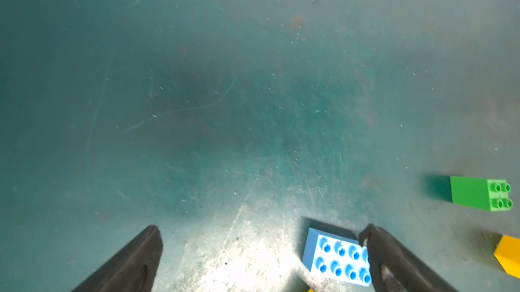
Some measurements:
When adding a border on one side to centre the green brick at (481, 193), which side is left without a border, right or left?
left
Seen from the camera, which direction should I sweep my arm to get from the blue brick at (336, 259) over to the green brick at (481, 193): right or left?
right
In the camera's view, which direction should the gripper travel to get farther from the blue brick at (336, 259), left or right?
left
